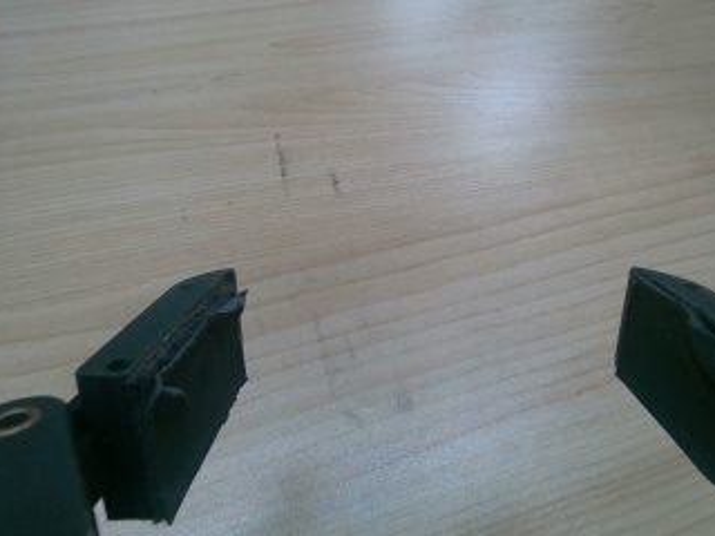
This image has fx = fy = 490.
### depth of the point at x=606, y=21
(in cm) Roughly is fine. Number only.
30

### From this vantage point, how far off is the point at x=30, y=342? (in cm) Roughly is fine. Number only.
16

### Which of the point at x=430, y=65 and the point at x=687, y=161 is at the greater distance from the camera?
point at x=430, y=65

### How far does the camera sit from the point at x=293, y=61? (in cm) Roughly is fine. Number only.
27

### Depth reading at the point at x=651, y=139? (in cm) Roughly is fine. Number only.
23

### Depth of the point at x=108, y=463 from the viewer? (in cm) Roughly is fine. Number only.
7

